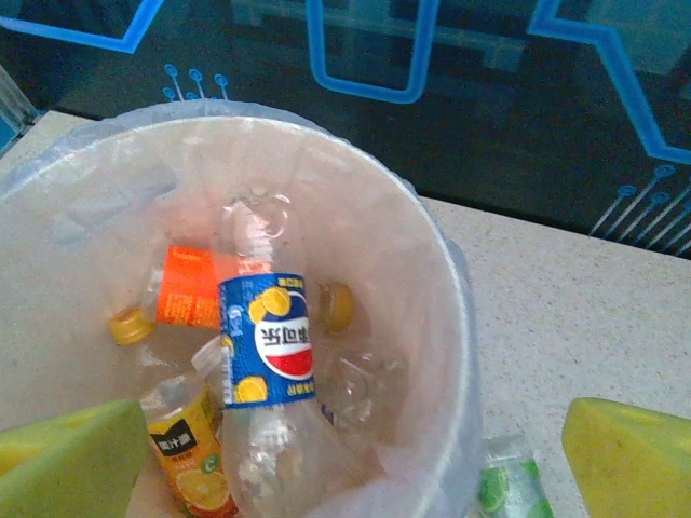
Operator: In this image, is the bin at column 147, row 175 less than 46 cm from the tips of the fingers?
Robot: Yes.
